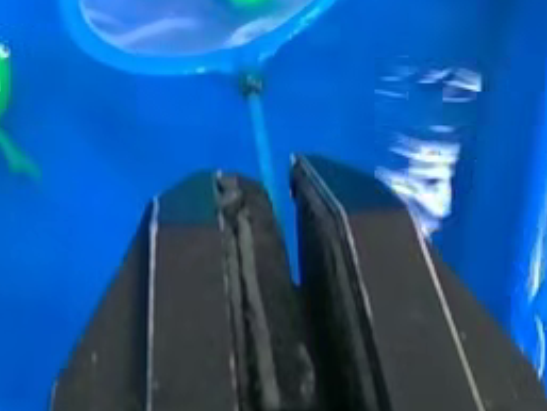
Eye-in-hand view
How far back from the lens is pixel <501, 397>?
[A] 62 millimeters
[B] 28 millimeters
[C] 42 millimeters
A
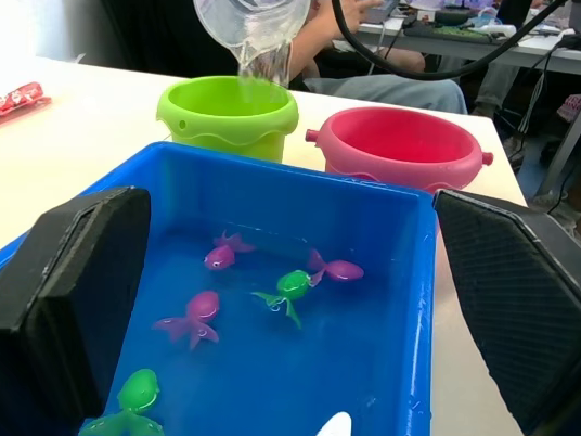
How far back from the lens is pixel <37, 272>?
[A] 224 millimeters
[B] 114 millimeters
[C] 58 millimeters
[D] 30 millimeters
C
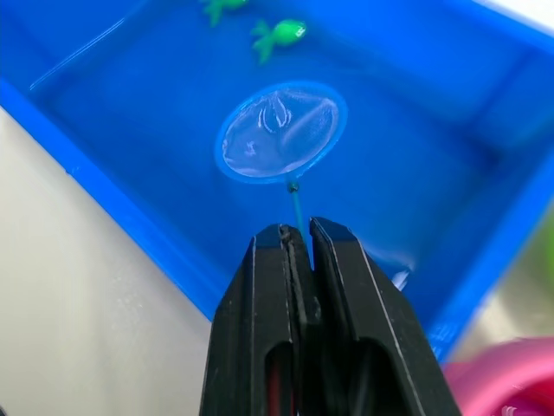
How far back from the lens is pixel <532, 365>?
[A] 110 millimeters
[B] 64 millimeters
A
